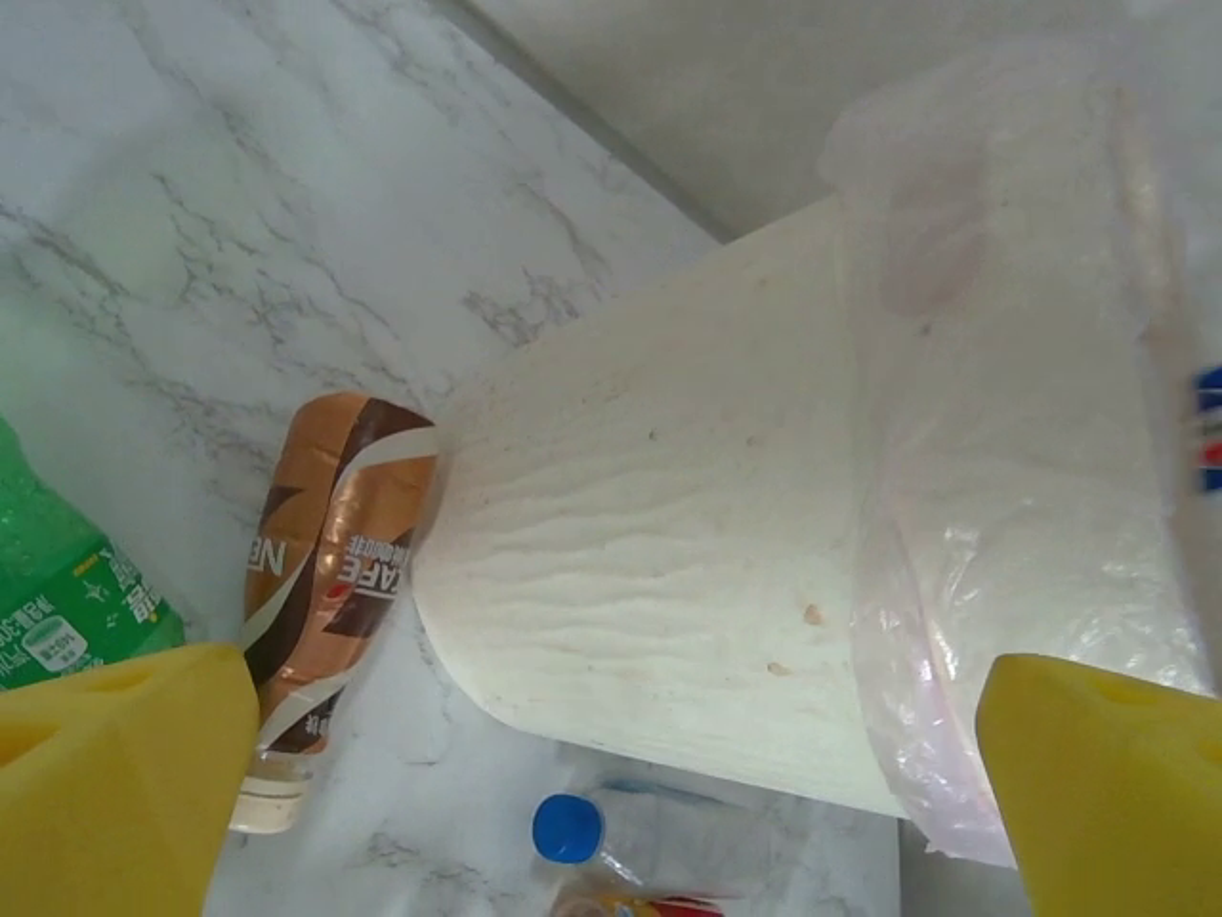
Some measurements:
quick one: does the bin at [726, 554] move right or left to get to the brown-orange bottle at [335, 575]?
Answer: left
Is the brown-orange bottle at [335, 575] broader than 2.6 cm? (yes/no)
Answer: yes
